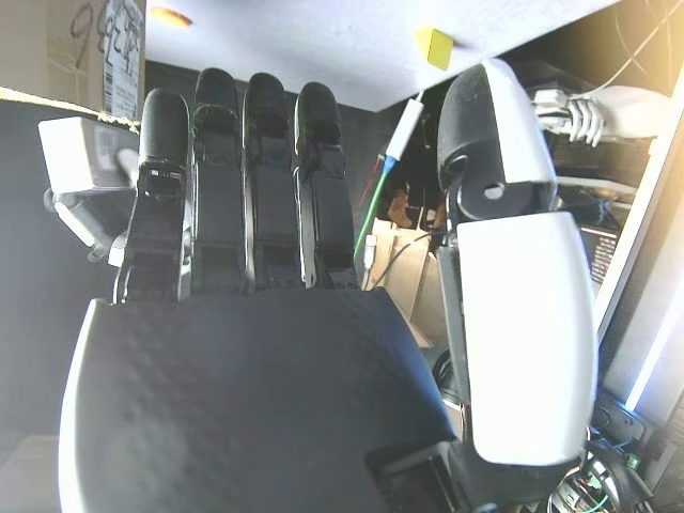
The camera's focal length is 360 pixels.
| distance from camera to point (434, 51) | 351 mm. |
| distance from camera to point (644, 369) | 401 mm. |
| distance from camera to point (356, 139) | 934 mm. |
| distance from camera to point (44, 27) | 178 mm. |
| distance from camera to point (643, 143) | 1012 mm. |
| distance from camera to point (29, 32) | 169 mm. |
